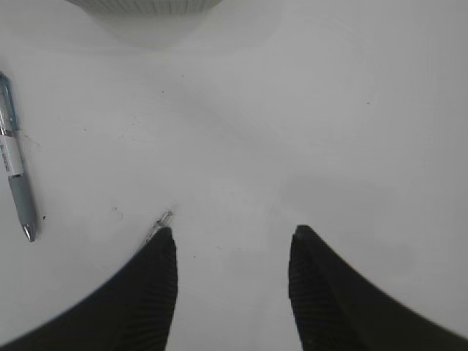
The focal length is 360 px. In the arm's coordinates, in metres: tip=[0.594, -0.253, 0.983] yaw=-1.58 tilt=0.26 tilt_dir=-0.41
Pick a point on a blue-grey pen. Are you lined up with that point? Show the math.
Blue-grey pen: pixel (20, 186)
Going straight down, the gripper lands at: (204, 149)
Gap right in the picture: about -0.146 m
Gap up in the picture: about -0.025 m
Picture right, in the arm's axes = (cos(yaw), sin(yaw)) = (cos(-1.58), sin(-1.58)) = (-0.009, -1.000)
Picture up, in the arm's axes = (-sin(yaw), cos(yaw)) = (1.000, -0.009)
Move = gap right * picture right + gap up * picture up = -0.146 * (-0.009, -1.000) + (-0.025) * (1.000, -0.009) = (-0.024, 0.146) m
Goal = tip + move = (0.594, -0.253) + (-0.024, 0.146) = (0.570, -0.107) m
Length of the move = sqrt((-0.024)^2 + 0.146^2) = 0.148 m
Lined up (within 0.02 m)? 0.148 >= 0.02, so no
